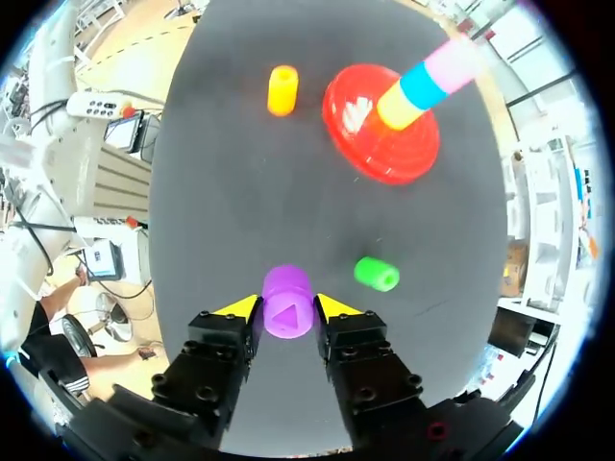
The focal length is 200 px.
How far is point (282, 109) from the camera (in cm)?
20.6
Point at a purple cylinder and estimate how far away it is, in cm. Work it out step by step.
Position in the image: (287, 302)
Opposite edges: (264, 303), (313, 300)
Apparent span = sqrt((313 - 264)^2 + (303 - 300)^2) = 49 px
Actual span ≈ 2.5 cm
Depth = focal length * actual span / apparent span = 200 * 2.5 / 49 = 10.2 cm
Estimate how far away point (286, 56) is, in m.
0.214
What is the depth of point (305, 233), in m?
0.219
